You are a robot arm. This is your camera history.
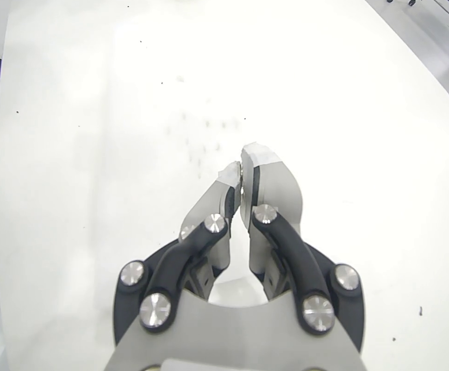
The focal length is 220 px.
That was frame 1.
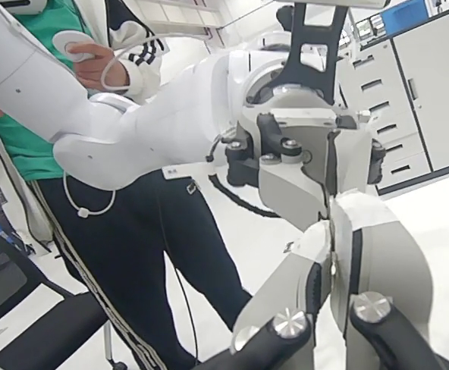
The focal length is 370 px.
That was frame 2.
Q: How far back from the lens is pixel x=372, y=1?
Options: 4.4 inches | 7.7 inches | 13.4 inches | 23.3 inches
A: 7.7 inches
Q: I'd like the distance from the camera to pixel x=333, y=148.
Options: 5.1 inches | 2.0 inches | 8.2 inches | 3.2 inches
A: 8.2 inches
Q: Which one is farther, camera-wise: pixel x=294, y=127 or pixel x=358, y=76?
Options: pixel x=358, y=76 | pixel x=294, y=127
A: pixel x=358, y=76
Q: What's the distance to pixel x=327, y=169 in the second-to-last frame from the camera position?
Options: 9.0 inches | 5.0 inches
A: 9.0 inches
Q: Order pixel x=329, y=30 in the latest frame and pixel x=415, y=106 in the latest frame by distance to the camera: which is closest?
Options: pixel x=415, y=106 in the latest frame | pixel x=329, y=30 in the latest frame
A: pixel x=329, y=30 in the latest frame
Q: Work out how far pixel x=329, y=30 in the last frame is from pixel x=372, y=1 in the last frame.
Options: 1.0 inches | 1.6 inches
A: 1.6 inches
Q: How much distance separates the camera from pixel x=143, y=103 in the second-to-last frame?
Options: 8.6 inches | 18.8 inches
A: 8.6 inches
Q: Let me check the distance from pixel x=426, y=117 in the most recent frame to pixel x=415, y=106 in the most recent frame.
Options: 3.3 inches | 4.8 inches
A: 3.3 inches
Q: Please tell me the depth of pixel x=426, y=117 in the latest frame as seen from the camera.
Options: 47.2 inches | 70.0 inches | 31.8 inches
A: 70.0 inches
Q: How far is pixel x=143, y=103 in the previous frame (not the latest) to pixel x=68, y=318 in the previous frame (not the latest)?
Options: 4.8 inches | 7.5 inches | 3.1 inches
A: 7.5 inches
